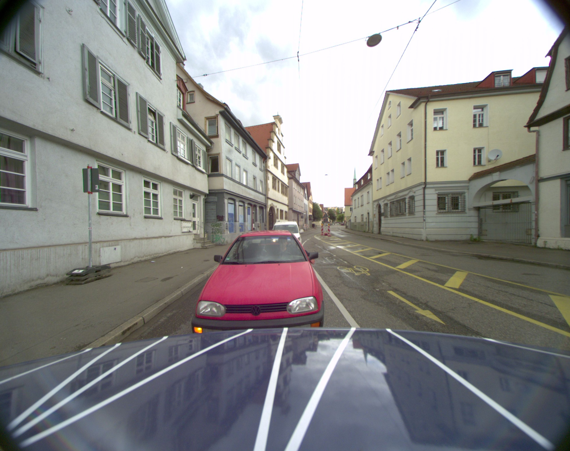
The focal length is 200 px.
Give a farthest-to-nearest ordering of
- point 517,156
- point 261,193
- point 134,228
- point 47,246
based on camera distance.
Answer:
point 261,193 > point 517,156 > point 134,228 > point 47,246

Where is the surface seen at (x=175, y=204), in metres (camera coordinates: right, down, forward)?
(-5.85, -1.24, 10.61)

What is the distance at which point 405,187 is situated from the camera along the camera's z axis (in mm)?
18201

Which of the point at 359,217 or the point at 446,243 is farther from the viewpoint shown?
the point at 359,217

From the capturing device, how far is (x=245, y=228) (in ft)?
59.0

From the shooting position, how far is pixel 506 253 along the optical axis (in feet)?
32.2

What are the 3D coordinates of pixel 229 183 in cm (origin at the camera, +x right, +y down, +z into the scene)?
(-424, -335, 1512)

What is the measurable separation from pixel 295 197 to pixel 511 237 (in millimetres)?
29300

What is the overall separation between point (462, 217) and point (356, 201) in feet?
78.3

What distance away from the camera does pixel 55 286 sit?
16.0ft

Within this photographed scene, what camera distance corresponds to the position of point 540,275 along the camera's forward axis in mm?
6291

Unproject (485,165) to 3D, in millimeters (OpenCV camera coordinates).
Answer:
(14722, -4620, 14780)

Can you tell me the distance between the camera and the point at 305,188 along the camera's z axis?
48.1 m

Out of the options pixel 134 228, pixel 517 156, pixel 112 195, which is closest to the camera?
pixel 112 195

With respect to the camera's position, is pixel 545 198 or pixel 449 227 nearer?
pixel 545 198

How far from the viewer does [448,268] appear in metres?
7.22

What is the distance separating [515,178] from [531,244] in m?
3.92

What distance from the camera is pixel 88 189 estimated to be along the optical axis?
16.9 ft

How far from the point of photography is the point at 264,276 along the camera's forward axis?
2.95 metres

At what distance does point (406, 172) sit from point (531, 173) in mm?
7687

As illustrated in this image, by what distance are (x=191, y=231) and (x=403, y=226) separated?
18070 millimetres

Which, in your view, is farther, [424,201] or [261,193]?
[261,193]

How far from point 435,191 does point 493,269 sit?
10.3 m
